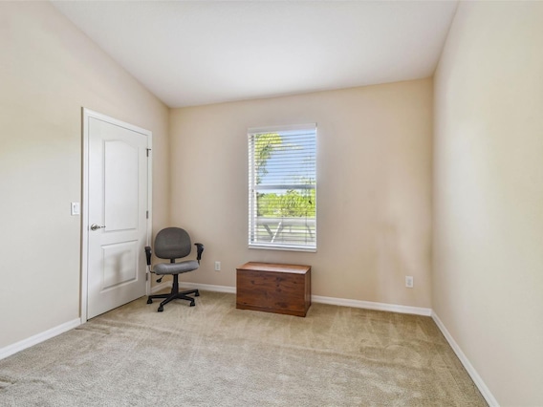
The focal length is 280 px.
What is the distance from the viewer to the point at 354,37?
8.51 ft

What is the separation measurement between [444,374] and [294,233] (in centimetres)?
202

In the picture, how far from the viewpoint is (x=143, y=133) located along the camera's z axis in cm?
364

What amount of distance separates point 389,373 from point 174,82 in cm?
370

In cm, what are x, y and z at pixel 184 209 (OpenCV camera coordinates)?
(-124, 9, 408)

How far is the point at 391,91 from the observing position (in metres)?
3.18

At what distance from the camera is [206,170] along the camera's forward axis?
396 cm

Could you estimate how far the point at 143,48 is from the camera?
9.78 ft

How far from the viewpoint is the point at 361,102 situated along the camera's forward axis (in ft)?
10.8

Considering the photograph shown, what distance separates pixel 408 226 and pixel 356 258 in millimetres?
680

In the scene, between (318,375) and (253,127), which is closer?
(318,375)

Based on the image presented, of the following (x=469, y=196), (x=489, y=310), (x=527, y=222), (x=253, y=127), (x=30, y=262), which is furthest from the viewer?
(x=253, y=127)

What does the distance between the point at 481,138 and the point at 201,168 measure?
3.19 metres

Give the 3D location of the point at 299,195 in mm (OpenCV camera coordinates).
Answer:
(356, -102, 3546)

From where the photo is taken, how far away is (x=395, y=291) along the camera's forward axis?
3.17 meters

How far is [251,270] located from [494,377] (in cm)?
223

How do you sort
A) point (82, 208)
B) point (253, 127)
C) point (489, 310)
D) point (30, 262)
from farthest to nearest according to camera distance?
point (253, 127) → point (82, 208) → point (30, 262) → point (489, 310)

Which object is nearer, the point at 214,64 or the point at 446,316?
the point at 446,316

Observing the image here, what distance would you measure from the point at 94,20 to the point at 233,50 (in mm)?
1311

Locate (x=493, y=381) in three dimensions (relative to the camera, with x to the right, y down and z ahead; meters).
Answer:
(1.31, 1.05, 1.65)

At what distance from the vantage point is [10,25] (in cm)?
228

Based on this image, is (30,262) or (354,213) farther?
(354,213)

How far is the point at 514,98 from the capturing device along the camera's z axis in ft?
4.75
